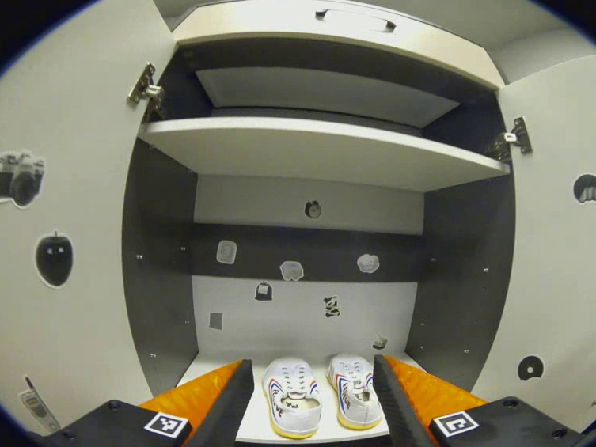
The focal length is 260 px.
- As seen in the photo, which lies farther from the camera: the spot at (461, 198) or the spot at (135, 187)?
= spot at (461, 198)
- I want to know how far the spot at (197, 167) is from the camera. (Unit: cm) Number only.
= 44.1
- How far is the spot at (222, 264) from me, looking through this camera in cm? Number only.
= 50.0
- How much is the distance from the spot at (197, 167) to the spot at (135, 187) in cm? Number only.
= 18.3
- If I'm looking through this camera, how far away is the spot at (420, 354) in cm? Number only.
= 44.6
